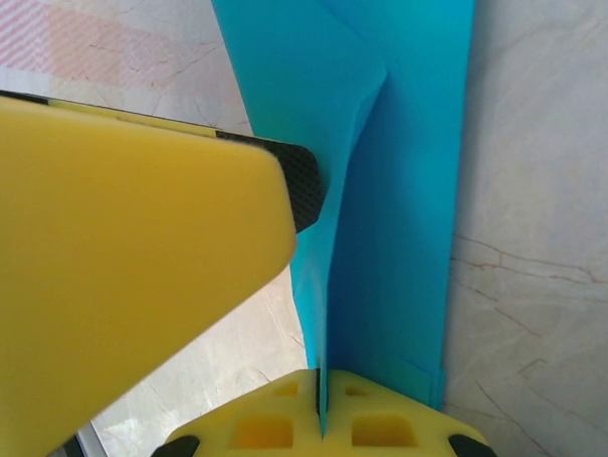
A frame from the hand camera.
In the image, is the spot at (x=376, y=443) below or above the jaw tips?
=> Below.
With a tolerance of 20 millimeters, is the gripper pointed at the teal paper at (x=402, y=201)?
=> No.
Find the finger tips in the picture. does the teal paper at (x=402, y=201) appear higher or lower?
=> Higher.
